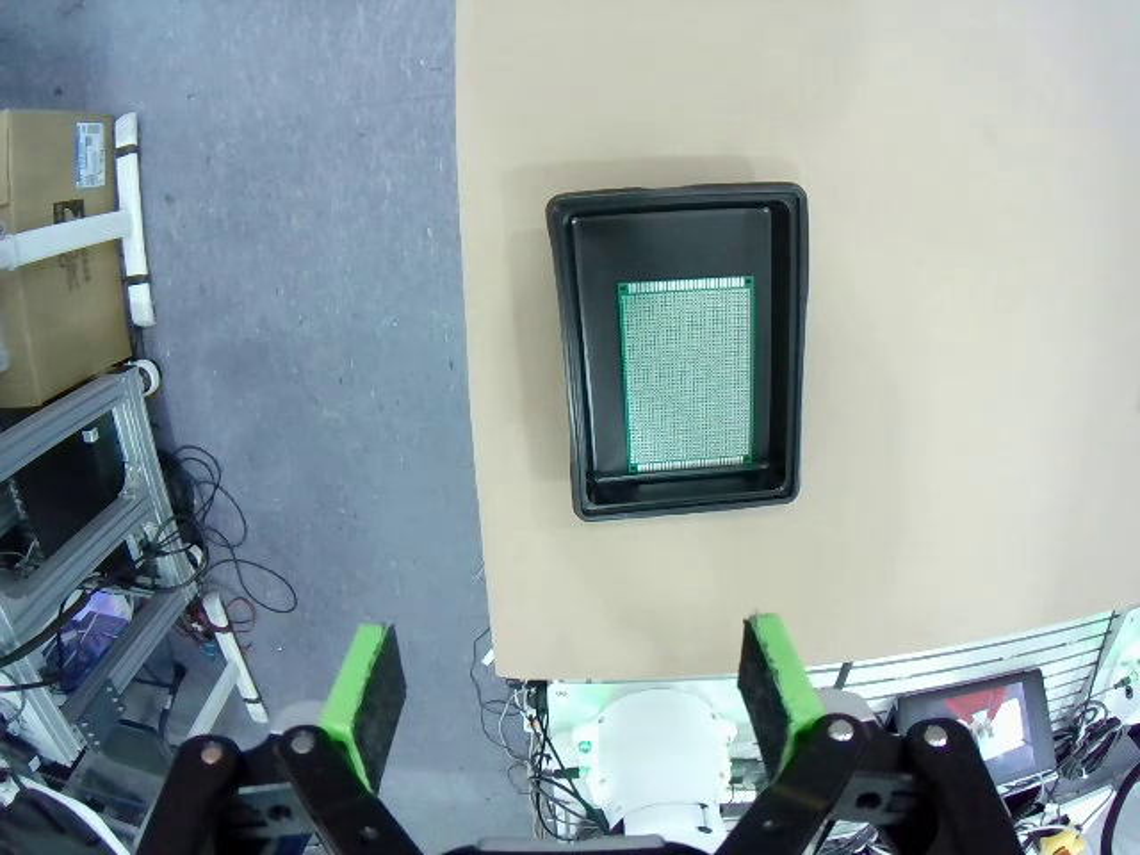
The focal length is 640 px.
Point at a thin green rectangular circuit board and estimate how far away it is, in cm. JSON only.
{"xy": [686, 374], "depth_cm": 37.9}
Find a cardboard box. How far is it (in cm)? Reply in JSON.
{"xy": [68, 317], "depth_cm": 101.6}
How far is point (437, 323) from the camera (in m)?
1.242
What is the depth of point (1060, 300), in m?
0.354
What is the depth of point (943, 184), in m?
0.330
